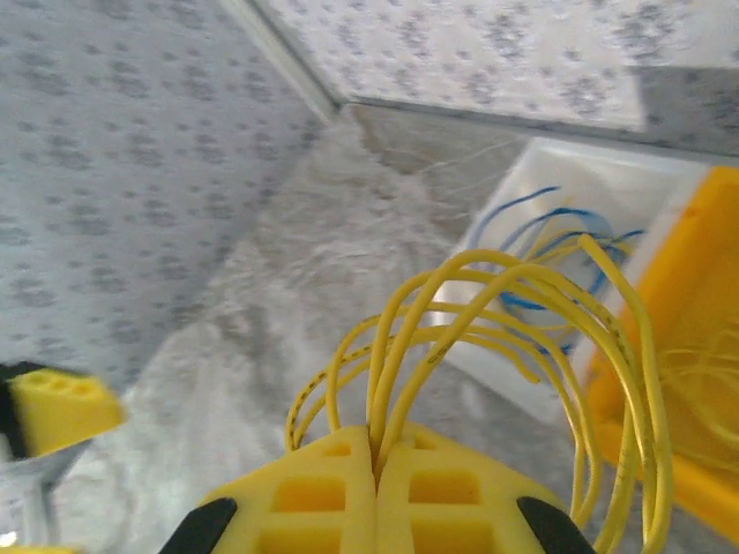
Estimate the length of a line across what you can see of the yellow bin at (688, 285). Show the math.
True size ≈ 16.7 cm
Opposite edges: (688, 206), (688, 510)
Size in the image = 510 − 206 = 304 px
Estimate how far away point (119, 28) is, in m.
0.534
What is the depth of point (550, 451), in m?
0.313
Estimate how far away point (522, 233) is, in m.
0.363
